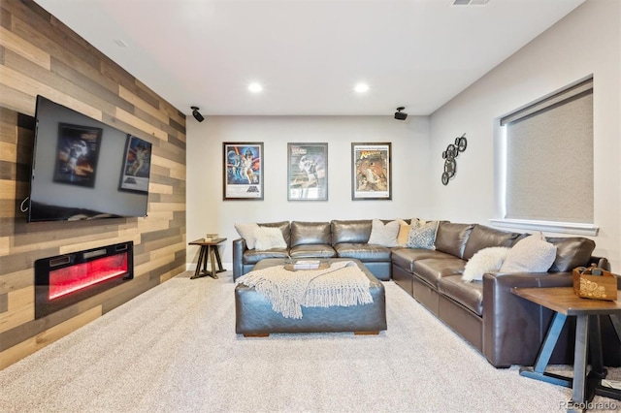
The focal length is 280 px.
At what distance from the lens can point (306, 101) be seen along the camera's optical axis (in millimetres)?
4281

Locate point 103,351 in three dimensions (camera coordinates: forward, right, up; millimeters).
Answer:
(2186, -1613, -1129)

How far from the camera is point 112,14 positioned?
7.48 ft

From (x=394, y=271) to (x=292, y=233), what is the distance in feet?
5.67

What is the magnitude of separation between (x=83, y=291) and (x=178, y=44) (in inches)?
98.7

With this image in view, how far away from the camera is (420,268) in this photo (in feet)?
10.2

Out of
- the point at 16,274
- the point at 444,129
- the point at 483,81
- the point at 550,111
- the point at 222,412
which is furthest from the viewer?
the point at 444,129

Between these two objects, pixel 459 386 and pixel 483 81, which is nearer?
pixel 459 386

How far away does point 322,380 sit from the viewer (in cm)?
180

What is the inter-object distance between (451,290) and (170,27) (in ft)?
10.9

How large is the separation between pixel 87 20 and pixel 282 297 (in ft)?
9.44

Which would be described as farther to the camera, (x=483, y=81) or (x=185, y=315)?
(x=483, y=81)

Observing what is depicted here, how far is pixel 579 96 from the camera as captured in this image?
7.68ft

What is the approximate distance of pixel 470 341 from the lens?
7.25ft

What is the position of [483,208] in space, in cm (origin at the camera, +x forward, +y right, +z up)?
(358, 221, -3)

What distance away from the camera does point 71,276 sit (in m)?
2.52

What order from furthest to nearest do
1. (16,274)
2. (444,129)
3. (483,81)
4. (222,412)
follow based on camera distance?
(444,129) > (483,81) > (16,274) > (222,412)

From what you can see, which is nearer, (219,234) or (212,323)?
(212,323)

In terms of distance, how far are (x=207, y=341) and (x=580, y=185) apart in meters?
3.36

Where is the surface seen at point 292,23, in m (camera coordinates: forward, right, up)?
(2.40, -0.15, 1.57)

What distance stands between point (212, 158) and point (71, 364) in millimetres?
3577

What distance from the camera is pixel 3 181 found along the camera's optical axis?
196 cm

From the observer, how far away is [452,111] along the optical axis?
4301 mm
